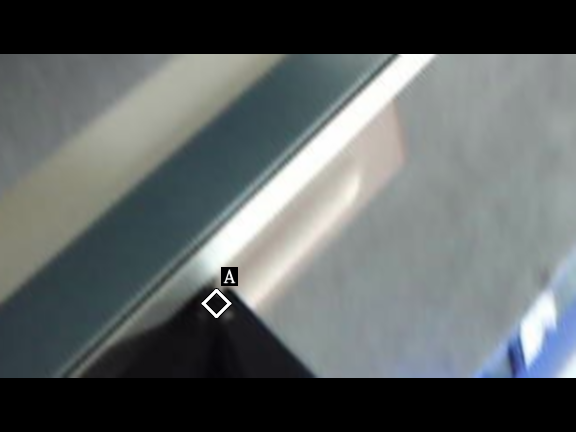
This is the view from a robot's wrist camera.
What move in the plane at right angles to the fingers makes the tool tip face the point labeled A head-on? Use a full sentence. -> The alignment correction needed for the point labeled A in the tool frame is 0.001 meters left and 0.006 meters up.
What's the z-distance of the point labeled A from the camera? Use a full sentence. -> The distance from the camera to the point labeled A is 0.123 meters.
